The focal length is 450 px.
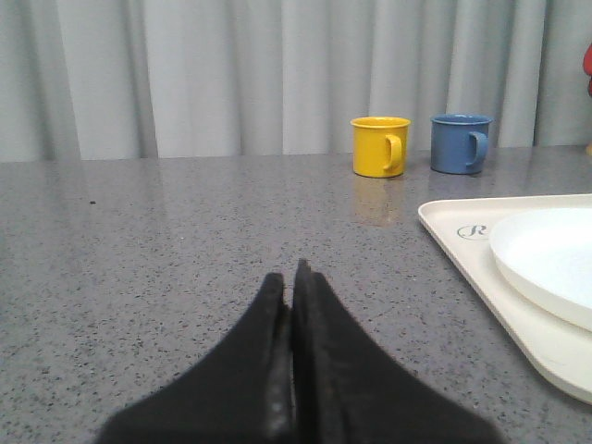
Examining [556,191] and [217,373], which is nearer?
[217,373]

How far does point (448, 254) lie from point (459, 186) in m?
0.21

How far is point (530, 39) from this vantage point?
0.69 meters

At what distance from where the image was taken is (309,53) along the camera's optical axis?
0.68m

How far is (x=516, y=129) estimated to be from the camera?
724 mm

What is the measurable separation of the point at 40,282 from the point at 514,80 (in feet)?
2.26

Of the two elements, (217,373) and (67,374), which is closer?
(217,373)

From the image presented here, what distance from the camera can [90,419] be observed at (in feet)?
0.70

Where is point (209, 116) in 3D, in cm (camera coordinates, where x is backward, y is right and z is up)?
(-69.9, -13.4, 13.1)

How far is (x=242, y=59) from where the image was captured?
68.8cm

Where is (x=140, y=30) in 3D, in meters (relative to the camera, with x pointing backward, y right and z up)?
(-0.669, -0.229, 0.251)

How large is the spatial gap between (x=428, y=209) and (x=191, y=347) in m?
0.27

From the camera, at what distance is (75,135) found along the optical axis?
27.91 inches

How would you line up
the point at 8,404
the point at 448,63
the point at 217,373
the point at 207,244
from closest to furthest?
the point at 217,373 → the point at 8,404 → the point at 207,244 → the point at 448,63

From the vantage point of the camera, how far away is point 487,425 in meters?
0.06

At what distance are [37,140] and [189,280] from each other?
511 millimetres

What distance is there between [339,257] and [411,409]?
0.30 m

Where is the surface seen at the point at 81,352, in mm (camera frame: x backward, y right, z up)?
(-260, -122, -86)

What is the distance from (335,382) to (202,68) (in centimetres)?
66.6

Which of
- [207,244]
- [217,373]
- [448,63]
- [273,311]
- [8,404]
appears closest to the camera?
[217,373]

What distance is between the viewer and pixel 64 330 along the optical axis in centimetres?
28.1

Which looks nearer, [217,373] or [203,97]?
[217,373]

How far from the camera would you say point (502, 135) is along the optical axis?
734 millimetres
